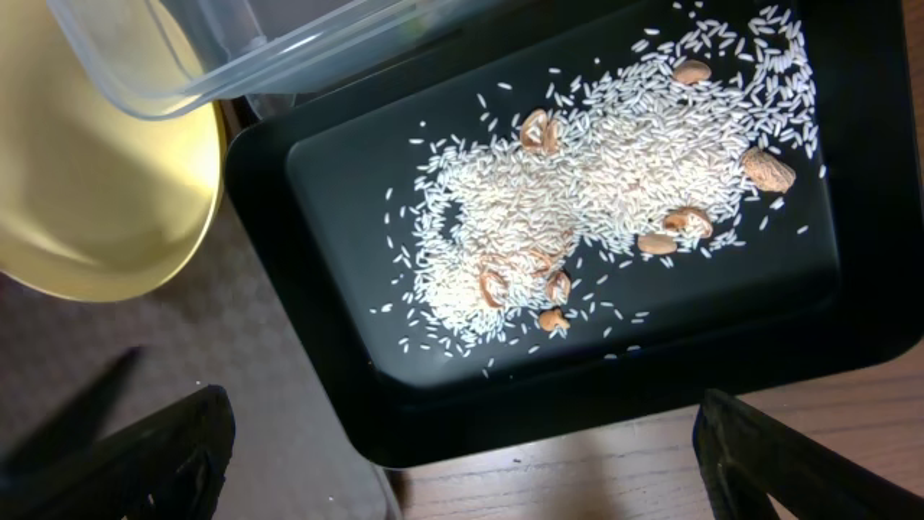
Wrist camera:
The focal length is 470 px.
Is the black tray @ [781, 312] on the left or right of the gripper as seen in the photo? Right.
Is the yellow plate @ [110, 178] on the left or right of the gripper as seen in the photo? Left.
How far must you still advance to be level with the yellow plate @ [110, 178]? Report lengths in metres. ~0.18 metres.
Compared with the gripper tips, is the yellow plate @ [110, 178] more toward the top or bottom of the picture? Top.
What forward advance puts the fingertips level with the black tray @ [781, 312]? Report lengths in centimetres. ~13 centimetres.
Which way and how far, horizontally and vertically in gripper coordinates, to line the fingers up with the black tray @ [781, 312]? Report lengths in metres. 0.16 metres right / 0.05 metres down.
